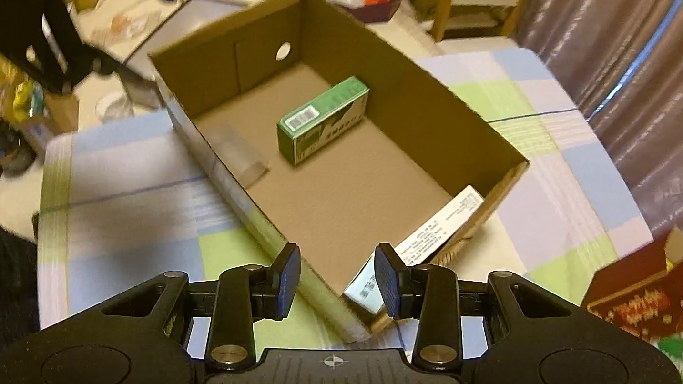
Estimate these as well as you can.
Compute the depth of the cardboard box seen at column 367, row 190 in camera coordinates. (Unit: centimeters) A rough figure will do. Around 41 cm
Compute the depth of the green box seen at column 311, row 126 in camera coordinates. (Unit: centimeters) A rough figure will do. Around 38 cm
